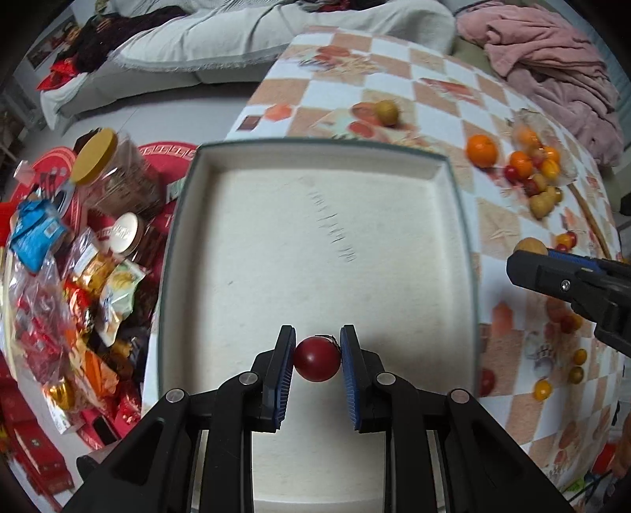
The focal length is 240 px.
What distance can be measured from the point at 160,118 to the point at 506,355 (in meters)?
1.571

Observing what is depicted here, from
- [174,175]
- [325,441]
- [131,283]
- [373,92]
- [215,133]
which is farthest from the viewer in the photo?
[215,133]

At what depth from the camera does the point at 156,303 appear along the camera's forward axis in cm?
31.6

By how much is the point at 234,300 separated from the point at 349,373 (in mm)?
106

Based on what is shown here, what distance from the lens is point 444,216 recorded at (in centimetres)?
18.6

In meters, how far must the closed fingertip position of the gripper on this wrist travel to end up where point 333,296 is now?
0.042

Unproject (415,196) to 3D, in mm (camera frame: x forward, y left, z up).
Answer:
(194, -86, 64)

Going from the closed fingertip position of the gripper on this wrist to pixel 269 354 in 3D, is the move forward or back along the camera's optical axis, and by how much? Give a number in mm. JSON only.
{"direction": "back", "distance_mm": 30}

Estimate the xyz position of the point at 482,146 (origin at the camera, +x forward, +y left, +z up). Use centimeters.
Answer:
(18.6, -17.2, 12.7)

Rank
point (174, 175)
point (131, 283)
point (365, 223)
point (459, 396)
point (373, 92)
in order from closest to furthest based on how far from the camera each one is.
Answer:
1. point (459, 396)
2. point (365, 223)
3. point (373, 92)
4. point (131, 283)
5. point (174, 175)

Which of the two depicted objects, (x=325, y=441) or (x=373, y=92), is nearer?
(x=325, y=441)

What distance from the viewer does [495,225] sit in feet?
0.636

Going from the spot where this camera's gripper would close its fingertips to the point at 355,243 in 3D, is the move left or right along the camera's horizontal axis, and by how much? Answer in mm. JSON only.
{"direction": "right", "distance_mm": 28}

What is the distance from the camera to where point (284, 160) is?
7.34 inches

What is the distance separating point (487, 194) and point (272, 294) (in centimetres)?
23.5

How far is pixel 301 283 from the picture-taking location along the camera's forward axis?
0.556 feet

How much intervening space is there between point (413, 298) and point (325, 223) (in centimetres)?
8.8

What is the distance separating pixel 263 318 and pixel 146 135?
135.7 centimetres

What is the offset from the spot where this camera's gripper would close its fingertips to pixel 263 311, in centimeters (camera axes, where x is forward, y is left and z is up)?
(3.3, 3.8, 0.6)

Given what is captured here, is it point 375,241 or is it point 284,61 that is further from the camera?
point 284,61

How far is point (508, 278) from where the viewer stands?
18.0 centimetres

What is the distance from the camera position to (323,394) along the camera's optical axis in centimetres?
15.1

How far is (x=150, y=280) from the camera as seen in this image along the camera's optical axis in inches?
12.62

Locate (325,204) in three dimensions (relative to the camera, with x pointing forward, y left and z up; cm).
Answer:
(18.7, -0.6, 5.1)

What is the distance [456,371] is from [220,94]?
140.3 cm

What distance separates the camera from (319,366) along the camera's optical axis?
0.347 feet

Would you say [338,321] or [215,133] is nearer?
[338,321]
